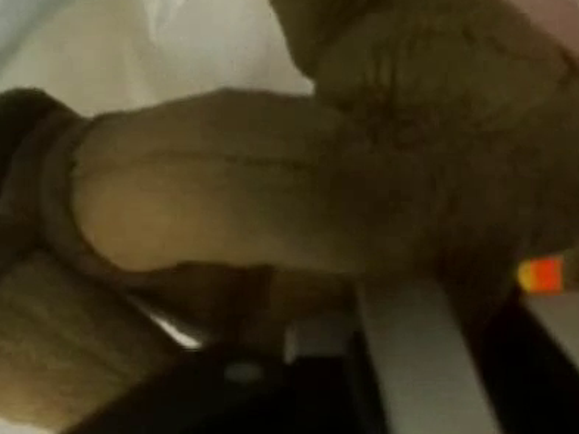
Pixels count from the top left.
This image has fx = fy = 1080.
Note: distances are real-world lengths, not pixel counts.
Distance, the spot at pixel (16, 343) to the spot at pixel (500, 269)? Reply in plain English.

approx 67 mm

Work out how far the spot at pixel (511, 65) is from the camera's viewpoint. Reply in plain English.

Looks like 139 mm.

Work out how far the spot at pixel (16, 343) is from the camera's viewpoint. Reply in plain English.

I'd estimate 152 mm.

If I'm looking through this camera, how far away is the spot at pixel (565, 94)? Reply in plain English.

I'd say 139 mm.

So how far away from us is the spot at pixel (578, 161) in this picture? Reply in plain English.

Depth: 137 mm.

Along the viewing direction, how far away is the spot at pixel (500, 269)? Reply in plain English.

The depth is 140 mm.

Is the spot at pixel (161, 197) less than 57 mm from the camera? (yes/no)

No

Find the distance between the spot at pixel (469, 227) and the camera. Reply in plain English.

It's about 137 mm away.

